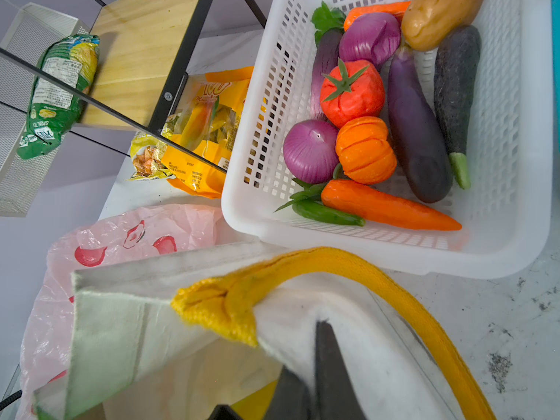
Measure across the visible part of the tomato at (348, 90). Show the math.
True span ≈ 7.0 cm
Opposite edges: (320, 99), (381, 80)
Span in the image = √((381 - 320)² + (99 - 80)²) = 64 px
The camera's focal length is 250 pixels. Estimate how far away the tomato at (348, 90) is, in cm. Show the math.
Distance = focal length × true span / span in the image = 250 × 7.0 / 64 = 27.3 cm
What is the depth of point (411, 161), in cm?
24.4
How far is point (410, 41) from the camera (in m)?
0.292
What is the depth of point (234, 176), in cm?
26.7
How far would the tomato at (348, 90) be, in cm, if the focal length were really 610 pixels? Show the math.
Distance = focal length × true span / span in the image = 610 × 7.0 / 64 = 66.7 cm
